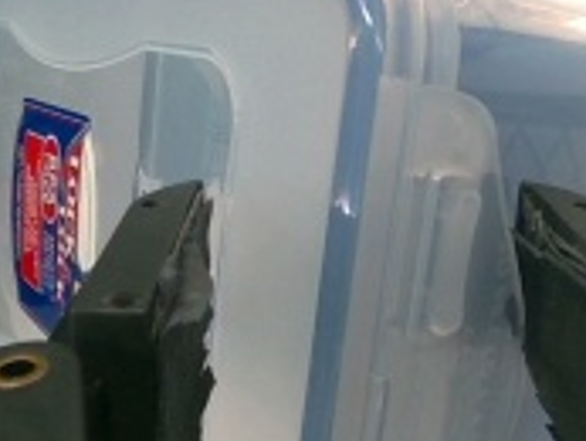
So which is further, the spot at pixel column 120, row 15 or the spot at pixel column 194, row 127?
the spot at pixel column 120, row 15
Could you tell me how far apart the spot at pixel column 120, row 15 and the spot at pixel column 194, row 127 really are, in cm?
4.4 cm
Find the distance between the spot at pixel column 62, row 110 and the camera. (in cm)
17.5 cm
What's the spatial distance between the spot at pixel column 445, row 157 and the spot at pixel column 367, row 242, in cm?
1.4 cm
